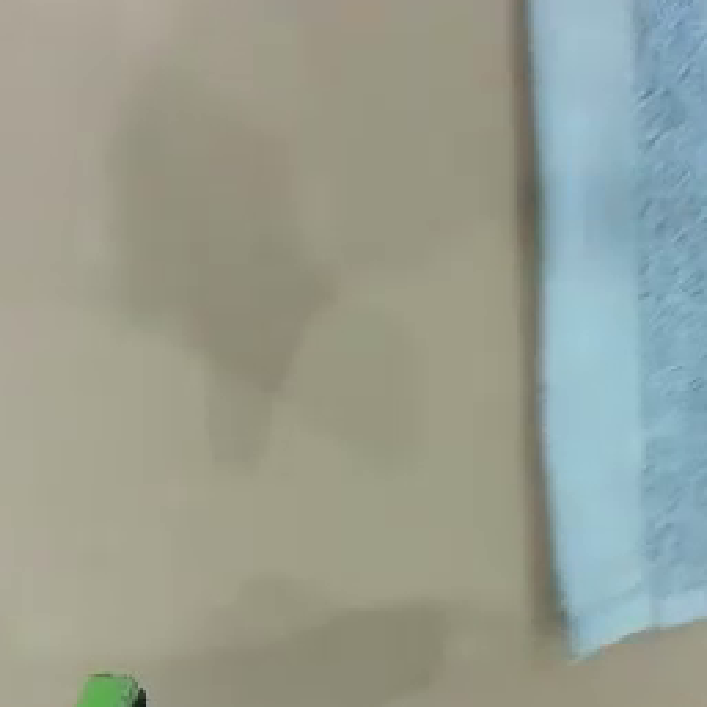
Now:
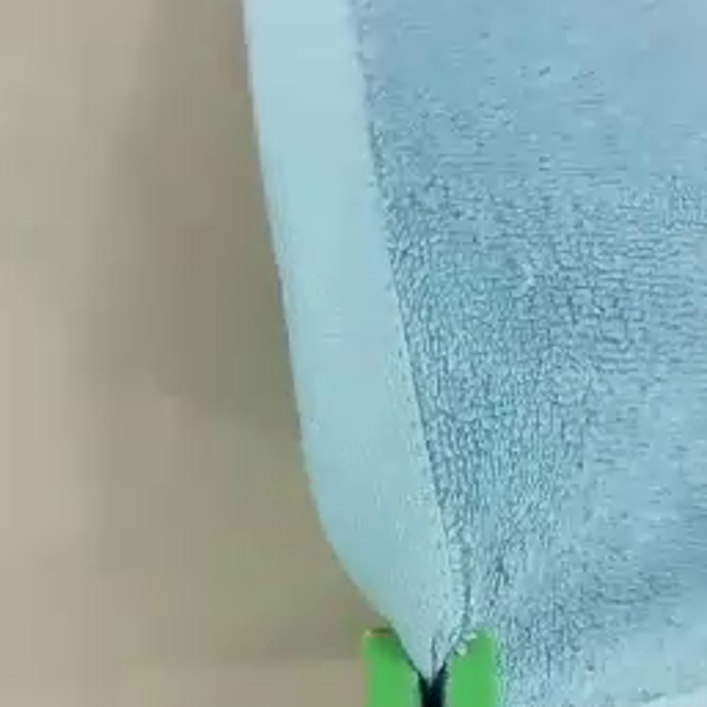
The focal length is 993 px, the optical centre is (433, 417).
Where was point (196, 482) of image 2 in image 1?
[339, 470]
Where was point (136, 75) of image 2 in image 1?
out of view
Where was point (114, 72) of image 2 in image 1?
out of view
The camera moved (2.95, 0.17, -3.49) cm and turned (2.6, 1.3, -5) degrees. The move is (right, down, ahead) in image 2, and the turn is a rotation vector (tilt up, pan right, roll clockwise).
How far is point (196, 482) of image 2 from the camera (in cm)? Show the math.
Same point in image 1: (339, 470)
Lens distortion: small
Corrected for the turn = (339, 470) rotated by (-2.6, -1.3, 5) degrees = (310, 506)
Shift in x = 310 − 196 = 114 px
Pixels from centre = 310 − 433 = -123 px
Depth = (focal length × move right − pixels from centre × move ahead) / shift = (993 × 2.95 − (-123) × (-3.49)) / 114 = (2929.35 − 429.27) / 114 = 2500.08 / 114 = 21.9 cm
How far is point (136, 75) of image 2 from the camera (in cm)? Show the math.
Same point in image 1: out of view, so can't triangulate
Estimated depth ≈ 18.6 cm
